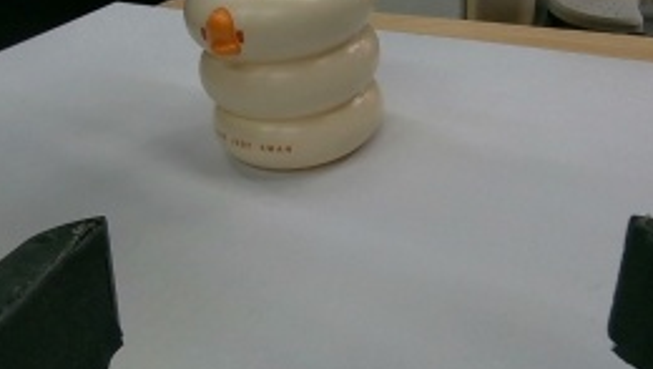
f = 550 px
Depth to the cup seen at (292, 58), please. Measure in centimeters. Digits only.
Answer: 27.3
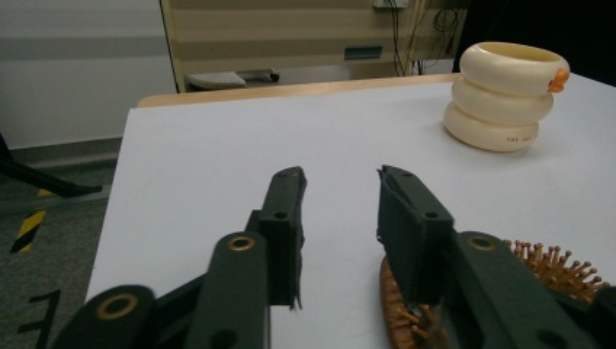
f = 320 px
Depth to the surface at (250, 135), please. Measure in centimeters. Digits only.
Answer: 35.2
